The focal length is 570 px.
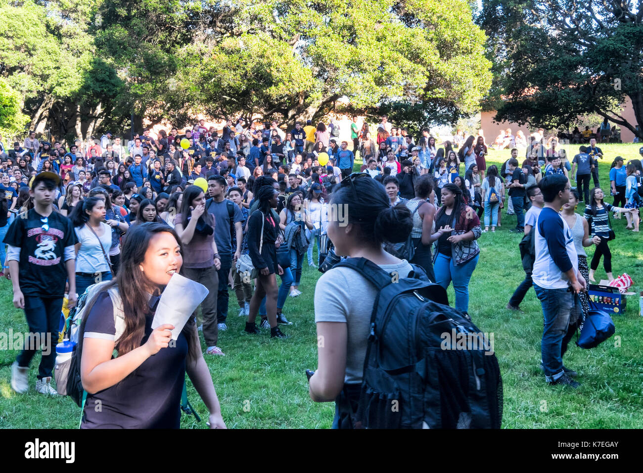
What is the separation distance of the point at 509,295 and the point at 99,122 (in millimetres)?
31874

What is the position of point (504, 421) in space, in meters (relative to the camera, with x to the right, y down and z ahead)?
(1.50, 1.52, 4.67)

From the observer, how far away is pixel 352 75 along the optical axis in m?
25.3

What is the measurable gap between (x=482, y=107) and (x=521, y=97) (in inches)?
79.5

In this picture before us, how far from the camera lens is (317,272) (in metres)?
11.2

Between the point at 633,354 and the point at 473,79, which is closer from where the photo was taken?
the point at 633,354

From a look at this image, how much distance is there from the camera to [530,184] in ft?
48.9

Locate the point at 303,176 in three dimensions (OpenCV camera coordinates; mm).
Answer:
(-489, -1627, 15453)

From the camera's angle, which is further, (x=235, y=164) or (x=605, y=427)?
(x=235, y=164)

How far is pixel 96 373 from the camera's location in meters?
2.20

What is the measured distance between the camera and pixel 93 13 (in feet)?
105

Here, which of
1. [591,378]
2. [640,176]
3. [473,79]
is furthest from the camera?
[473,79]

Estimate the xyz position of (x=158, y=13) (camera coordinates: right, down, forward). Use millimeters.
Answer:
(-8302, -11375, 29078)

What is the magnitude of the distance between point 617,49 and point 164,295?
2799 centimetres

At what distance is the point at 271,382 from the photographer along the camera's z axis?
5656mm

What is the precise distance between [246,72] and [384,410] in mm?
25747

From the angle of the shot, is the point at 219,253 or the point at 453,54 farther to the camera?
the point at 453,54

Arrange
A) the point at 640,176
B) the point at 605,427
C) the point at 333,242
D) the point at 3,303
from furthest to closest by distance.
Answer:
the point at 640,176, the point at 3,303, the point at 605,427, the point at 333,242

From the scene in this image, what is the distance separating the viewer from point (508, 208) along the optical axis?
1667 centimetres

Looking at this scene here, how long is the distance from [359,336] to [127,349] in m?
0.94

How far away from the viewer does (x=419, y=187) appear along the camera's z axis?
6.56m

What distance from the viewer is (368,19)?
2531 cm

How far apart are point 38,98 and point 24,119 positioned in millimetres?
6753
